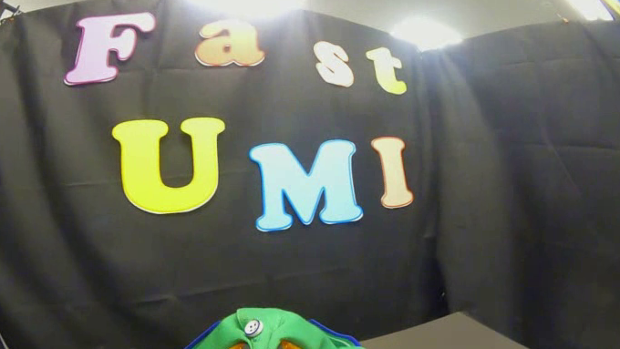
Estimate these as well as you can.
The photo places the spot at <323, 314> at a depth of 90.0 centimetres.
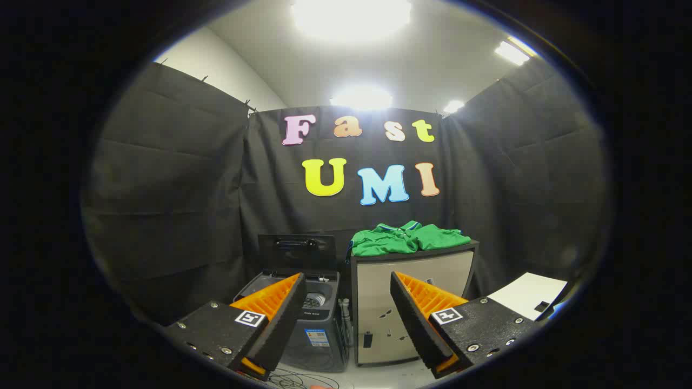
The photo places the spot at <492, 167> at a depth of 91.9 centimetres.
